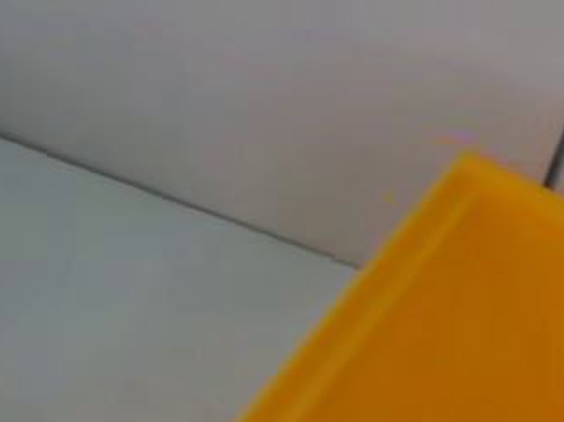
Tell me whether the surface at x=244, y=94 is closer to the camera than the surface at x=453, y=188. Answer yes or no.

No.

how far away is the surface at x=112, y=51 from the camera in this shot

Roughly 39.1 centimeters.

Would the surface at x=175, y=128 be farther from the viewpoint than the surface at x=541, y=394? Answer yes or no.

Yes.

